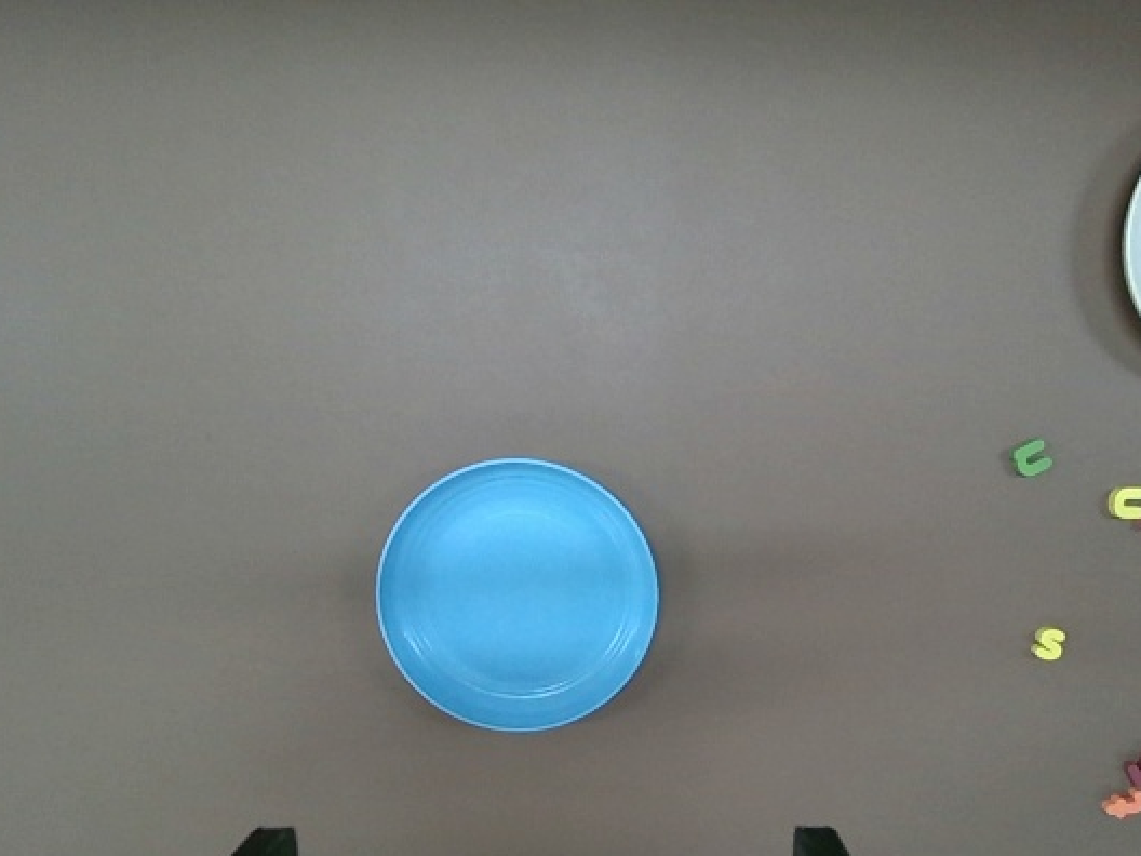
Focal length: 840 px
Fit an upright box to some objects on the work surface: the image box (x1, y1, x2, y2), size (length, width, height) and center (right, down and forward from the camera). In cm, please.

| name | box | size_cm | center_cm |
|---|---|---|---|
| blue plate | [376, 458, 659, 731] | [19.4, 19.1, 2.1] | [-3.8, 12.0, 59.6] |

